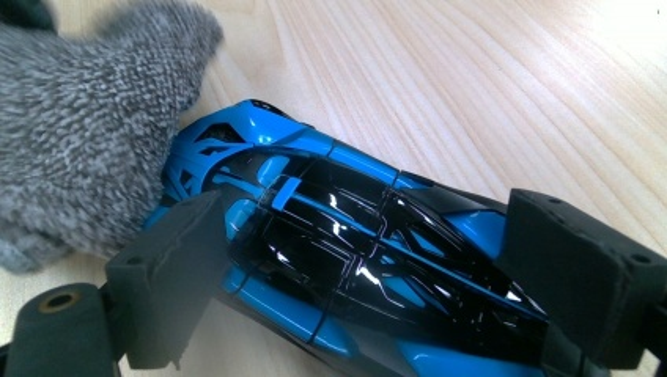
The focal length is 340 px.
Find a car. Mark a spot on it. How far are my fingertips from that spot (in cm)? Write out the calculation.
Where the fingertips would meet: at (360, 207), depth ~ 11.2 cm
Car: at (359, 270), depth ~ 8.6 cm
Ahead = object depth - fingertip depth = 8.6 - 11.2 = -2.6 cm
Right of the fingertips ~ -0.2 cm
Down from the fingertips ~ 1.4 cm
Straight-line distance = sqrt(ahead**2 + right**2 + down**2) = sqrt((-2.6)**2 + (-0.2)**2 + 1.4**2) = 3.0 cm
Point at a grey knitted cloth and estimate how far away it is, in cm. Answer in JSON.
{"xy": [96, 93], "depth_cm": 9.9}
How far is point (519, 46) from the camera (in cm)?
17.7
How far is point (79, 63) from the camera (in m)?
0.101
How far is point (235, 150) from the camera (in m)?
0.116
